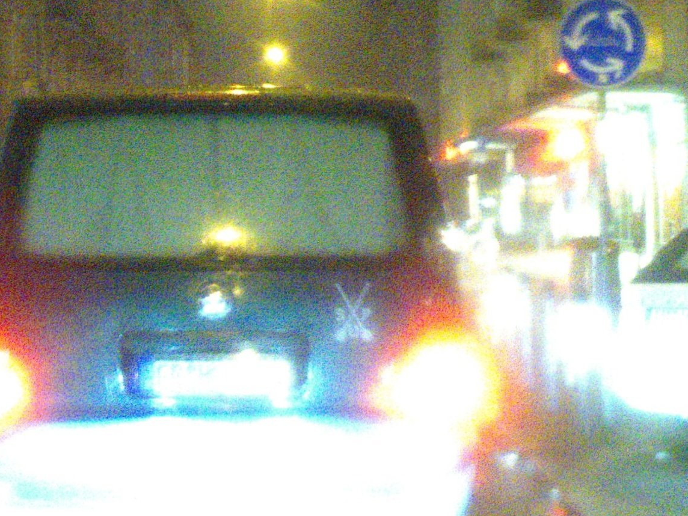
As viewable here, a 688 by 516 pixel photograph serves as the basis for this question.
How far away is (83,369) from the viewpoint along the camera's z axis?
6889mm

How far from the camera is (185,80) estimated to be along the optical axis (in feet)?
22.9

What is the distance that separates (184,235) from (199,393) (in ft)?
1.77

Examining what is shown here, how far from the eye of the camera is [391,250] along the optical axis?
706 centimetres

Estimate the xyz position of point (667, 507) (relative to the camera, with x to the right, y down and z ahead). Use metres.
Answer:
(1.65, 1.27, 10.57)

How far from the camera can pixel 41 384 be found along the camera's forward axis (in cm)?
694

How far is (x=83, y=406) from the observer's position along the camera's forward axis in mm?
6888

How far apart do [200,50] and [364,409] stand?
1.33 meters

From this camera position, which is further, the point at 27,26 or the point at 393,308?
the point at 27,26

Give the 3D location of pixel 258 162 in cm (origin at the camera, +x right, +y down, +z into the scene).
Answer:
(-29, -33, 709)

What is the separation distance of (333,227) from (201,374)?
0.67m

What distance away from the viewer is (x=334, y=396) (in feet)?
22.9

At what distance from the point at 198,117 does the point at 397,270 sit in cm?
86

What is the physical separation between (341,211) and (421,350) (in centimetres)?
56

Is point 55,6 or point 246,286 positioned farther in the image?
point 55,6

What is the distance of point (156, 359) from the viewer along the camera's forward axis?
22.7 feet

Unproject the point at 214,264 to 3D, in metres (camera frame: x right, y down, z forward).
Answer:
(-0.44, 0.02, 6.96)

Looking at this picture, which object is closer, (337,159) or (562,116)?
(337,159)

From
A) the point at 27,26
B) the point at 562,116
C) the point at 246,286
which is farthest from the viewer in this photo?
the point at 27,26

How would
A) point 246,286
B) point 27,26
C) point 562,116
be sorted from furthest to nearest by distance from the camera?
point 27,26
point 562,116
point 246,286

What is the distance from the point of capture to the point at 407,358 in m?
6.98

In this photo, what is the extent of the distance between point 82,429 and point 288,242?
0.94 metres

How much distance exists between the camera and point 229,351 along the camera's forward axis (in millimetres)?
6988
